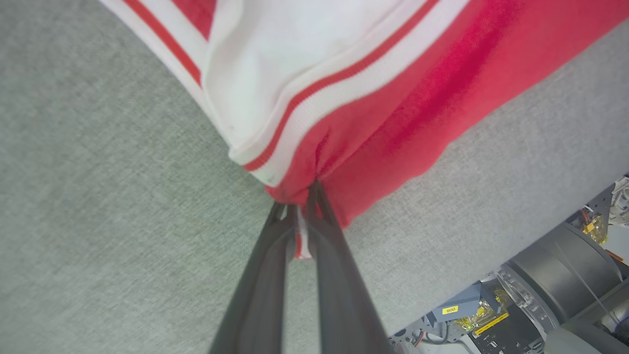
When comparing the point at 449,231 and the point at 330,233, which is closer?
the point at 330,233

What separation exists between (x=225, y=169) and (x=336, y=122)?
4.6cm

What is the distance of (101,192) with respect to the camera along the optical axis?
90 millimetres

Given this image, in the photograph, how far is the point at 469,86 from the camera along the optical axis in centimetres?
9.1

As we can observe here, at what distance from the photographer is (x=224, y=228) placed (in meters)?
0.10

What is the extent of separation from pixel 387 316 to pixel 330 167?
0.12 metres

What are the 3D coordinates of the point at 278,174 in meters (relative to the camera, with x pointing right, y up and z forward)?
(-0.013, -0.002, 0.091)

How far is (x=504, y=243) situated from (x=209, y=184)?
16.5 centimetres

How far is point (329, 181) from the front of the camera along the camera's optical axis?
3.95 inches

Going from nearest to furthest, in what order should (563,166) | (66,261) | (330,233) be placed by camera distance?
(330,233), (66,261), (563,166)

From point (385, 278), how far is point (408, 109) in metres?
0.09

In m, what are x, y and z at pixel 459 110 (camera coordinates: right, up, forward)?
(0.058, 0.024, 0.094)

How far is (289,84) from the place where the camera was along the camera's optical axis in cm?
8.2

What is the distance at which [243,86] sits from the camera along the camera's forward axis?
0.08m

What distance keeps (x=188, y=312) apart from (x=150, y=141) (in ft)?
0.30

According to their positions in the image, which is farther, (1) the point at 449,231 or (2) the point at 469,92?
(1) the point at 449,231

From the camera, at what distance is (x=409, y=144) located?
0.323 feet

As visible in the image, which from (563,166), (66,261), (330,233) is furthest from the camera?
(563,166)

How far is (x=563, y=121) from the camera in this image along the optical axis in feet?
0.35

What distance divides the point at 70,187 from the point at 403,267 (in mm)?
158

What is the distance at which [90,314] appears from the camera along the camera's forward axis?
11.2 cm

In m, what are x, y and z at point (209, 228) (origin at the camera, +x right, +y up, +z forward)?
(-0.045, -0.025, 0.102)

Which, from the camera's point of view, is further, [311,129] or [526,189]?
[526,189]
